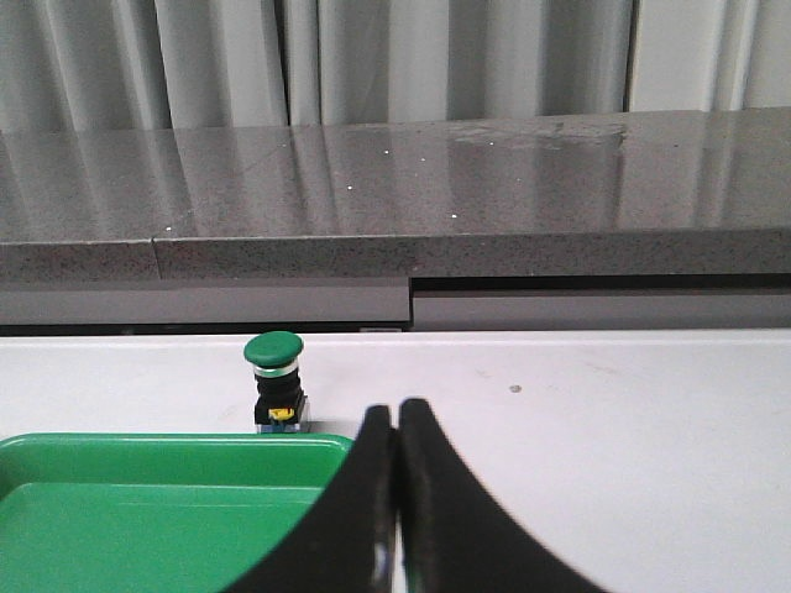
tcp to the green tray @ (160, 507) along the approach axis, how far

The green tray @ (160, 507): 0.203 metres.

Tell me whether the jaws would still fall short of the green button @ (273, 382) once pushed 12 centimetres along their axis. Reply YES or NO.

YES

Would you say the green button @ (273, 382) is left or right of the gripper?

Left, I think.

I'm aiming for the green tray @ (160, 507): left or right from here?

It's left for the green tray @ (160, 507).

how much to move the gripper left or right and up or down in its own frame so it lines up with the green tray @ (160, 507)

In the gripper frame, pointing the fingers straight at the green tray @ (160, 507) calls for a shift of 0.146 metres left and 0.189 metres down.

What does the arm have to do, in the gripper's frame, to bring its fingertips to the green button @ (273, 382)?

Shift 0.081 metres left, 0.128 metres down and 0.247 metres forward.

